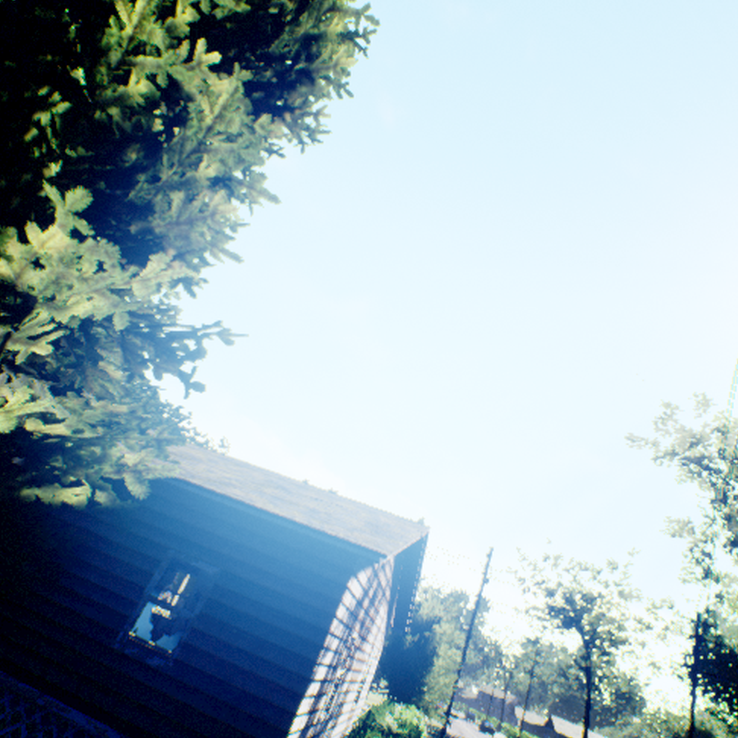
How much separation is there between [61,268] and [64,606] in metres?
5.51

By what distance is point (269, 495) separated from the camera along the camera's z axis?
8884 mm

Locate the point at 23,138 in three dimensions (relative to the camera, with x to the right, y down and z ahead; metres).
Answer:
(-4.60, -3.04, 7.00)

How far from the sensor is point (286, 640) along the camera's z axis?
741 cm

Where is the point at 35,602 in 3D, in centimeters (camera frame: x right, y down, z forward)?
(-545, 387, 814)

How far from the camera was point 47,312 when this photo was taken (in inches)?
251

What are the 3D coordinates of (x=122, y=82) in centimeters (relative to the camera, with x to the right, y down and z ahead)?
(-471, -546, 1001)

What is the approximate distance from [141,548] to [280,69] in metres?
10.1

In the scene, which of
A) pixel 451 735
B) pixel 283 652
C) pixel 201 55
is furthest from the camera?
pixel 451 735

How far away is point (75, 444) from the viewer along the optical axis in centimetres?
664

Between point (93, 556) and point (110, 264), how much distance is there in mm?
5217

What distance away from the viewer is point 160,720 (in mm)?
6998

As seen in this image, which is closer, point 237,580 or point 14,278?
point 14,278

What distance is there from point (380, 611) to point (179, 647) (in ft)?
21.3

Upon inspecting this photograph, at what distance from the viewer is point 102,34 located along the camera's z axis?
7.24 meters

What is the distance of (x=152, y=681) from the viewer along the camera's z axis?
23.9 feet

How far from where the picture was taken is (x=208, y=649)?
746 cm

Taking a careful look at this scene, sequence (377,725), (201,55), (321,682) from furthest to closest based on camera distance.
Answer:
(377,725) → (201,55) → (321,682)

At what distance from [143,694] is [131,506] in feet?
9.68

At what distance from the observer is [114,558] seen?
27.6 feet

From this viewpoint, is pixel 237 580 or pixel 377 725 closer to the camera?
pixel 237 580

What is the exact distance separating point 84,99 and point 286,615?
846 centimetres

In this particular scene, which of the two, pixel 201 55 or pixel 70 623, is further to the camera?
pixel 201 55
